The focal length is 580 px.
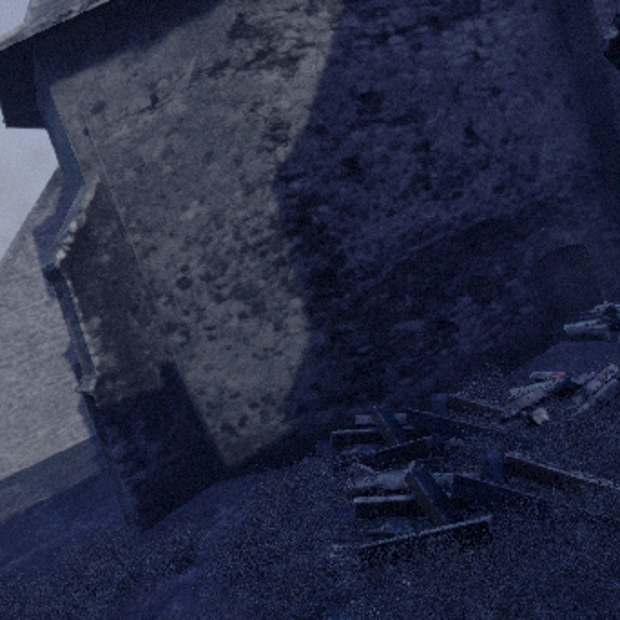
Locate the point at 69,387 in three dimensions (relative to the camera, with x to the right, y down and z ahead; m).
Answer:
(-6.23, 1.93, 15.11)

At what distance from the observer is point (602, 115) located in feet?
33.5

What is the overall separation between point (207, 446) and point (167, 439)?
2.20 ft

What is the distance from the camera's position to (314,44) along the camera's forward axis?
802 centimetres

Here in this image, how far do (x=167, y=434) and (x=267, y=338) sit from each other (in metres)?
2.17

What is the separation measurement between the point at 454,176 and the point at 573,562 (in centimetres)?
591

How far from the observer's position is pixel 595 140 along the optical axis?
34.4 feet

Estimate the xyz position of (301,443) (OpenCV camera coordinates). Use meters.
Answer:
(-0.14, 1.95, 8.92)

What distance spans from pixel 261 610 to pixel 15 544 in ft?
20.6

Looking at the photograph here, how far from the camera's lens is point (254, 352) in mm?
8750

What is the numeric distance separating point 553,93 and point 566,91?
34 cm

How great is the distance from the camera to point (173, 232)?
860 cm

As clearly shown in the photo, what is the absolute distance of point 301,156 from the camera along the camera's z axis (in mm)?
7931

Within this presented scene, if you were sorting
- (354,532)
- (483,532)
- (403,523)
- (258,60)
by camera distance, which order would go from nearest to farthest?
(483,532), (403,523), (354,532), (258,60)

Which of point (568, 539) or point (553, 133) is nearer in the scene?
point (568, 539)

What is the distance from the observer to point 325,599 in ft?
19.0

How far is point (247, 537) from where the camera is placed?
6559 millimetres

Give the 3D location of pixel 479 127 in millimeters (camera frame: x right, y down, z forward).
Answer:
(2744, -2988, 9243)

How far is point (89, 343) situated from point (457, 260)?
566cm

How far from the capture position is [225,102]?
7.91 metres

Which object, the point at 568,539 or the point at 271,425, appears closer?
the point at 568,539

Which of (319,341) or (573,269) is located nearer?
(319,341)

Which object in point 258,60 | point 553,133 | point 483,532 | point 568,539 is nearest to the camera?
point 568,539
